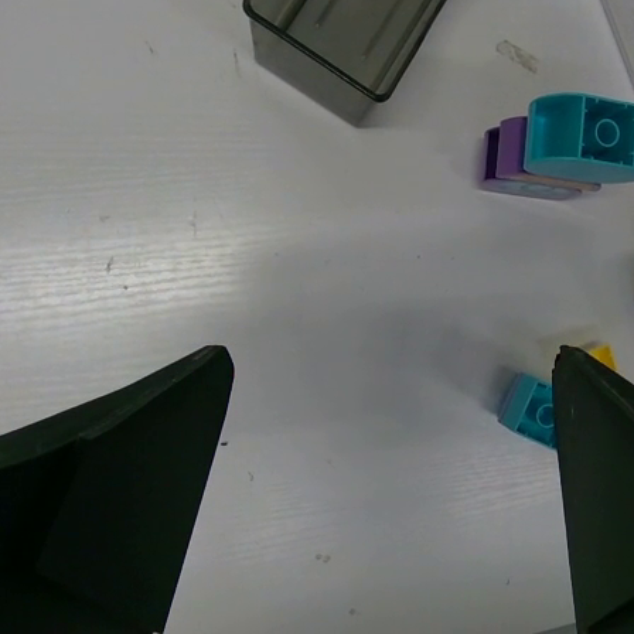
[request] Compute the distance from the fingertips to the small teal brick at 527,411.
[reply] 7.1 inches.
